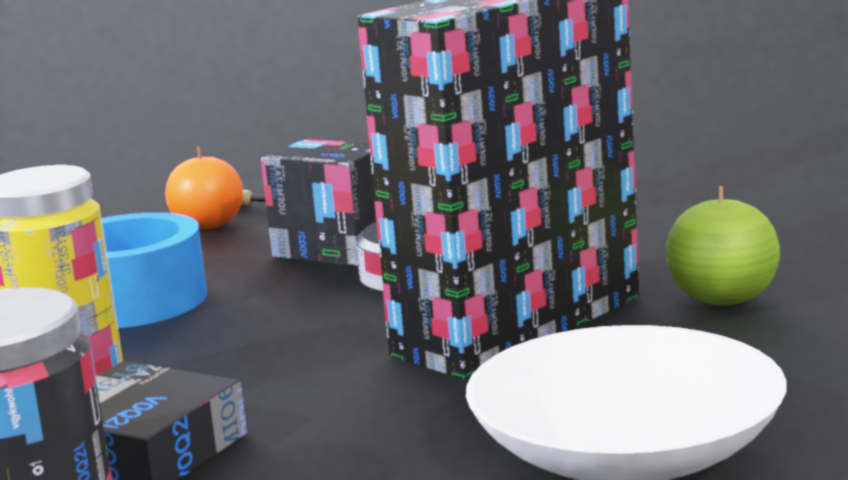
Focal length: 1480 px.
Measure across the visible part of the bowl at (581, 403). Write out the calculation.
Actual size ≈ 14.6 cm
Edge pixels: (469, 403), (779, 403)
Size in pixels = 779 − 469 = 310 px
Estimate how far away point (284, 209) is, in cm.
106.3
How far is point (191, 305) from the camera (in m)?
0.987
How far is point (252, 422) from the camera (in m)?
0.803
